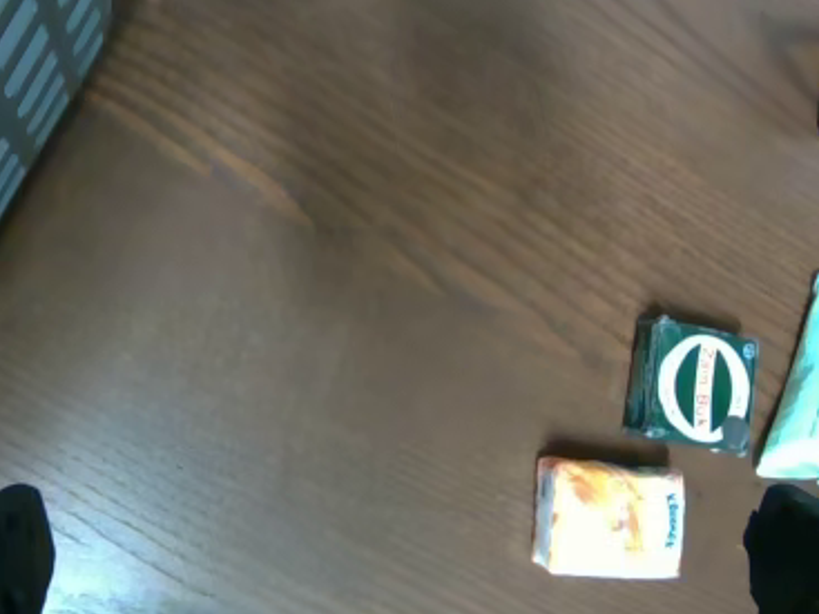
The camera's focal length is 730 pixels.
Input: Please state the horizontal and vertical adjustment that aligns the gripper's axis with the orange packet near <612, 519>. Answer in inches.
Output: 4.2 inches to the right and 7.6 inches down
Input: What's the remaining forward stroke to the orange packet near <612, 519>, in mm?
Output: 194 millimetres
